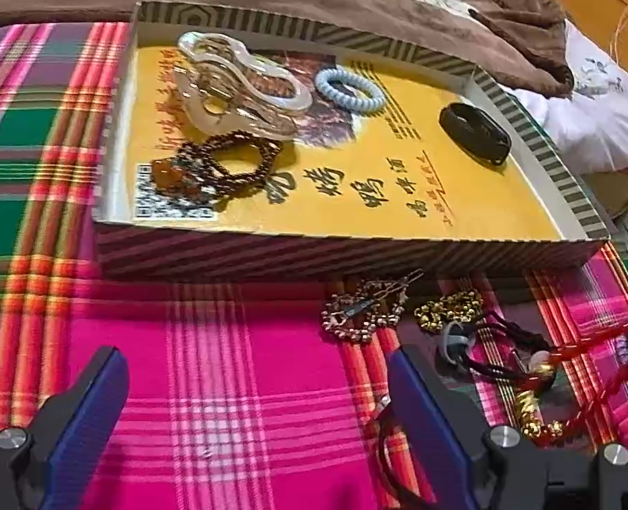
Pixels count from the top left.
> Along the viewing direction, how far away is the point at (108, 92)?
~24 centimeters
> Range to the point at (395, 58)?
~36 centimeters
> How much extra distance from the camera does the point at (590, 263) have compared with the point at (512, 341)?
~8 centimeters
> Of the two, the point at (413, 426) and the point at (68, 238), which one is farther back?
The point at (68, 238)
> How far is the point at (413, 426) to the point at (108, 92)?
~25 centimeters
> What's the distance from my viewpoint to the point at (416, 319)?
~20 centimeters
